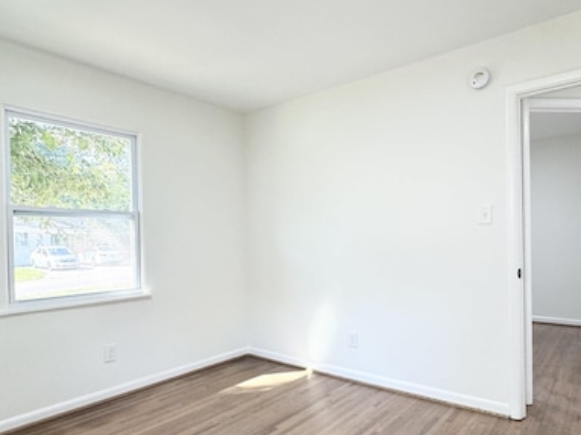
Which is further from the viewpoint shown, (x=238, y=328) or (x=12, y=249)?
(x=238, y=328)

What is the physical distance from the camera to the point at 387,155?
3.05m

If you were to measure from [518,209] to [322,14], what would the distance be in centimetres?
169

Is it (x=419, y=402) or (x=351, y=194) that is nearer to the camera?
(x=419, y=402)

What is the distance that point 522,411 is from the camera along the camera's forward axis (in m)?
2.35

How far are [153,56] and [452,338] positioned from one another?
9.41ft

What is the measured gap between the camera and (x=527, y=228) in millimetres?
2678

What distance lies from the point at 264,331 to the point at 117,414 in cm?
155

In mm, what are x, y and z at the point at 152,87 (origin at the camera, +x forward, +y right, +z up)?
(3444, -1125, 1062)

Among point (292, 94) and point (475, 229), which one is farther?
point (292, 94)

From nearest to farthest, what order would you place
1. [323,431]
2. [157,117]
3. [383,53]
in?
[323,431] < [383,53] < [157,117]

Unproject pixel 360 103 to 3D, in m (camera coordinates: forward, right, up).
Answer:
(3.24, 0.58, 0.91)

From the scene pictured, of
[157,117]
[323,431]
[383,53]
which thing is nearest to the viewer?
[323,431]

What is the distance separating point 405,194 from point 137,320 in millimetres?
2348

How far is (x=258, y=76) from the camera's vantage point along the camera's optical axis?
3.21m

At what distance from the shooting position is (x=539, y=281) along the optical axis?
5.24 metres

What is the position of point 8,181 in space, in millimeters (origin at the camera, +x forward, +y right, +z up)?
(2664, -1786, 217)

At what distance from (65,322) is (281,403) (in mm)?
1632

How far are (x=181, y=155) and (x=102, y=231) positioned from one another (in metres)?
0.94

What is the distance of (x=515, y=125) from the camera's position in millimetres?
2471

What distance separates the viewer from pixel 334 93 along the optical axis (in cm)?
343

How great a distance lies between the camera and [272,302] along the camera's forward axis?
3.89 meters

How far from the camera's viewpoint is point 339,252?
3364 millimetres
